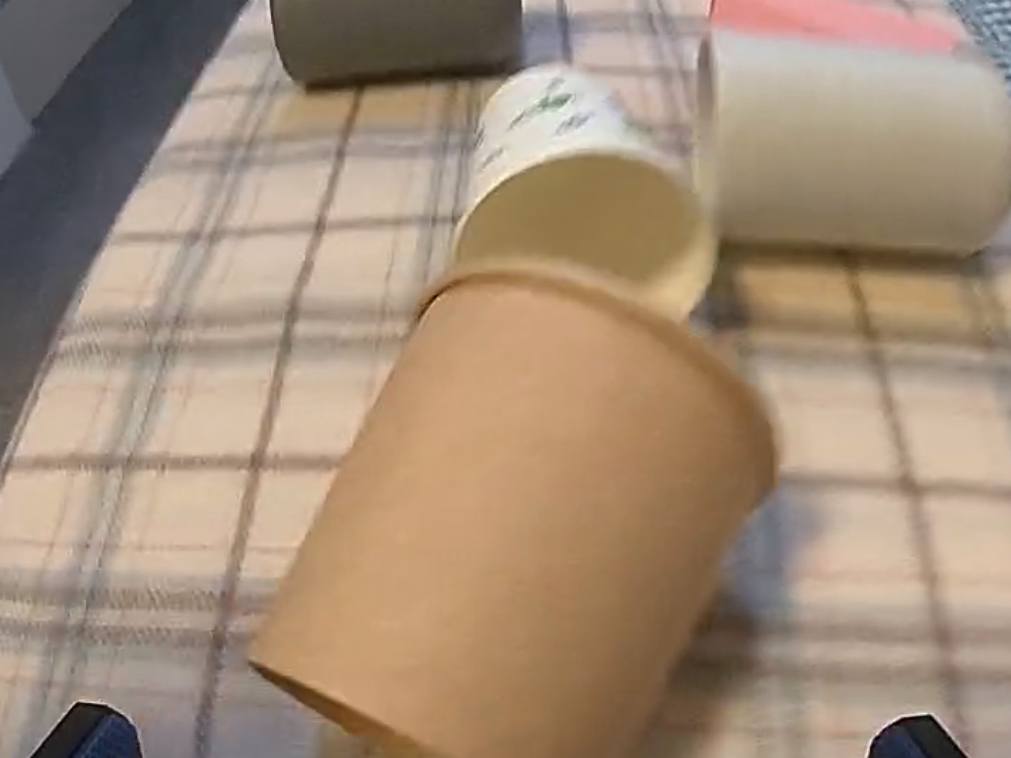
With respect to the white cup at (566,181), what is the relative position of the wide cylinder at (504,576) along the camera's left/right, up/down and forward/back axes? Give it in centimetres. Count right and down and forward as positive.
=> (-1.5, 9.0, -7.3)
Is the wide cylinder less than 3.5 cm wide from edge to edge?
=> no
